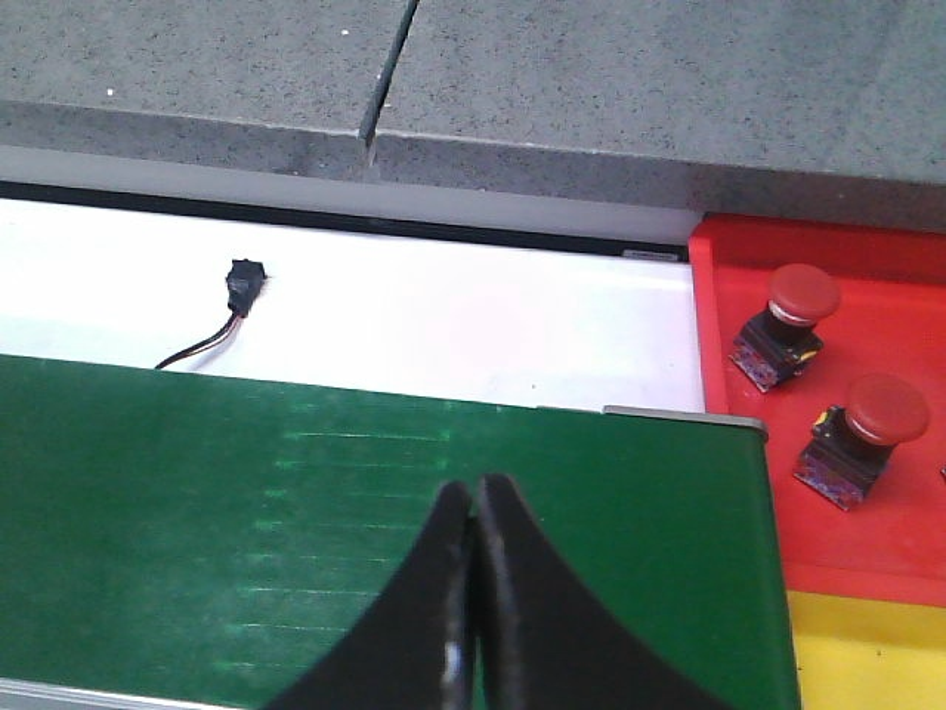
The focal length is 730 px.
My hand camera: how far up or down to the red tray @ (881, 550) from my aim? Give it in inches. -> Estimate: 6.6 inches down.
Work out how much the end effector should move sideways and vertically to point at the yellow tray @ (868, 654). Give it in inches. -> 7.4 inches to the right and 7.7 inches down.
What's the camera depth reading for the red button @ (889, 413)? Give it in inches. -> It's 13.7 inches away.
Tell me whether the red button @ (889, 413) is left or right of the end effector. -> The answer is right.
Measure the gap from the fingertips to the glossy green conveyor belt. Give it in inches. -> About 9.4 inches.
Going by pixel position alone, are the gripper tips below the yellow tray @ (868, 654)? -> No.
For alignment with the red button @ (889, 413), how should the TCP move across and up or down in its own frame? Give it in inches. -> Shift 7.6 inches to the right and 3.3 inches down.
